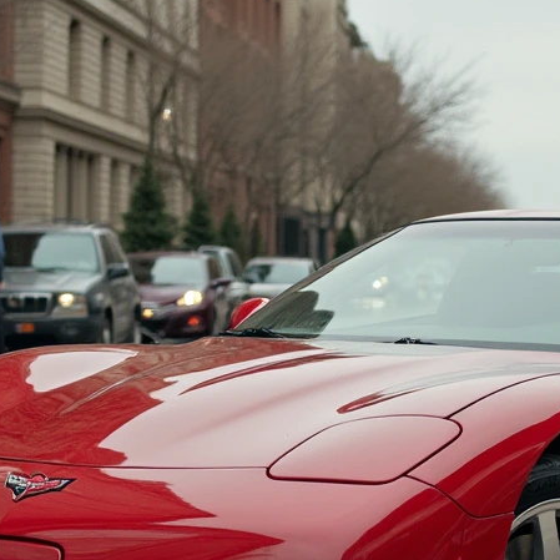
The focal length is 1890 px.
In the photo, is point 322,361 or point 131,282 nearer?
point 322,361

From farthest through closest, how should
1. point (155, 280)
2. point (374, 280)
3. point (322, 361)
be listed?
point (155, 280) → point (374, 280) → point (322, 361)

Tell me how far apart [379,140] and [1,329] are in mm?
47983

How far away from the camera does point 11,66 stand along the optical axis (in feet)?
159

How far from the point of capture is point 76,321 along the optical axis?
21271 mm

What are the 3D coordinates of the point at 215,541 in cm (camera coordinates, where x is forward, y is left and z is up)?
(406, 14, -56)

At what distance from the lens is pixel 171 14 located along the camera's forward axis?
52575 mm

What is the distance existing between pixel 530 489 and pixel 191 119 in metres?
51.4

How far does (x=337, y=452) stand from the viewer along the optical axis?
4.25 metres

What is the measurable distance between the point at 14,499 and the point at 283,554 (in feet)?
2.19

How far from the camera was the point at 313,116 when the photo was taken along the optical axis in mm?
59647

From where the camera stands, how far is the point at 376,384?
4.68m

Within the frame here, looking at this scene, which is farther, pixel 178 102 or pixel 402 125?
pixel 402 125

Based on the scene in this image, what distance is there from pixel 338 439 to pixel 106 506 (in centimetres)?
55

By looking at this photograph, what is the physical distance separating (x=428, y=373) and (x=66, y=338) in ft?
55.4

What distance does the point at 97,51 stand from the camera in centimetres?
5446

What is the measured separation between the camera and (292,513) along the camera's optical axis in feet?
13.4

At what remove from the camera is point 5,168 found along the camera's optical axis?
48.1 metres

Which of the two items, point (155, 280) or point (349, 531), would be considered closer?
point (349, 531)

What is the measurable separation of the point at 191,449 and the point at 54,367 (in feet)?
3.43

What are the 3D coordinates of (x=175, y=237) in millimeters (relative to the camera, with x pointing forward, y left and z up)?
(51485, 2827, 1144)

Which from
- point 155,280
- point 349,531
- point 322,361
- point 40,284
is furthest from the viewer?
point 155,280

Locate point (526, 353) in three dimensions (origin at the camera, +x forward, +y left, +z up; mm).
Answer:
(5137, -676, -201)
